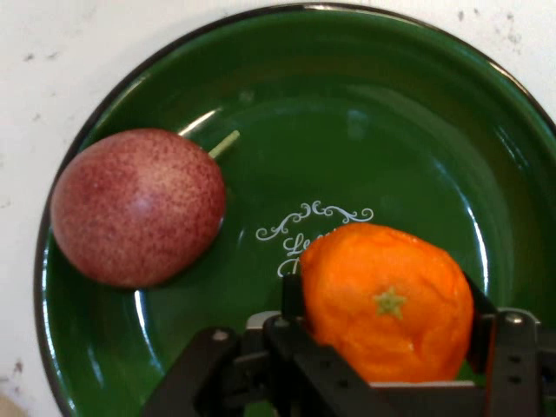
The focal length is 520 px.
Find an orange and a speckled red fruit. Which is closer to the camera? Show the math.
Orange: pixel (388, 300), depth: about 15.1 cm
Speckled red fruit: pixel (137, 204), depth: about 18.5 cm
Depths: 15.1 < 18.5
Closer: orange
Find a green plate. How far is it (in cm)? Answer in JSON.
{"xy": [371, 117], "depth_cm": 24.5}
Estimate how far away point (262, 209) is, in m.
0.24
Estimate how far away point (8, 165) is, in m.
0.25
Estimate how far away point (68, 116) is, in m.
0.25
